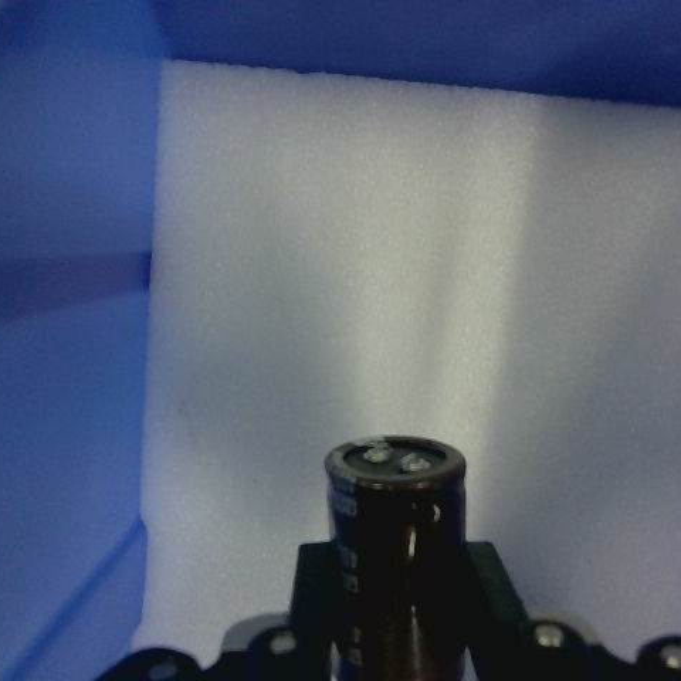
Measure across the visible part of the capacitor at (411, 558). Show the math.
True size ≈ 2.6 cm
Opposite edges: (338, 558), (461, 558)
Apparent size = 461 − 338 = 123 px
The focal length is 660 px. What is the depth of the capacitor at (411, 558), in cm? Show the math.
Distance from the camera = focal length × true size ÷ apparent size = 660 × 2.6 ÷ 123 = 14.0 cm
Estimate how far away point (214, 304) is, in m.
0.192
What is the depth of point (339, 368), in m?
0.193
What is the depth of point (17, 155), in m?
0.120
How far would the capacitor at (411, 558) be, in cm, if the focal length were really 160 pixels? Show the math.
Distance from the camera = focal length × true size ÷ apparent size = 160 × 2.6 ÷ 123 = 3.4 cm
